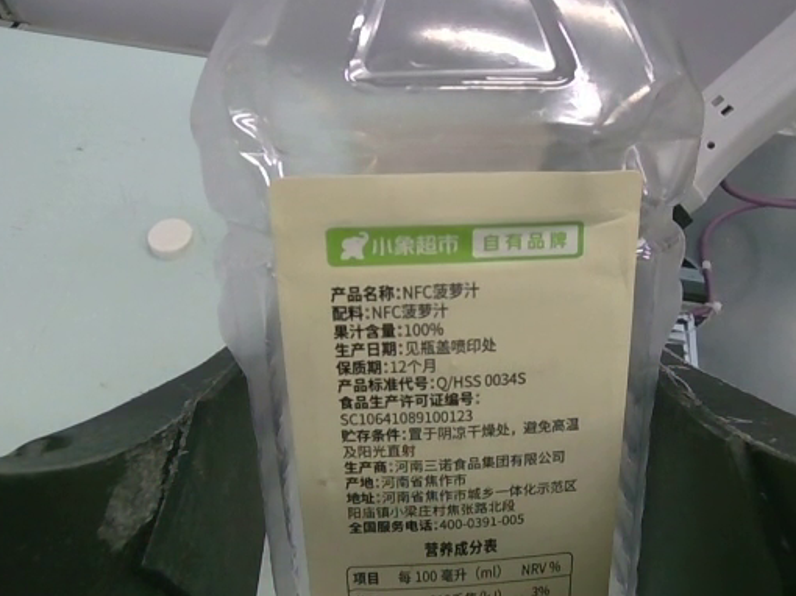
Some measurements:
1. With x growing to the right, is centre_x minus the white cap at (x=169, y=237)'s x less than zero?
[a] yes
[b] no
[b]
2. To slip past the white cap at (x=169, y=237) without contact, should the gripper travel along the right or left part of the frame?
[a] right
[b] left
[a]
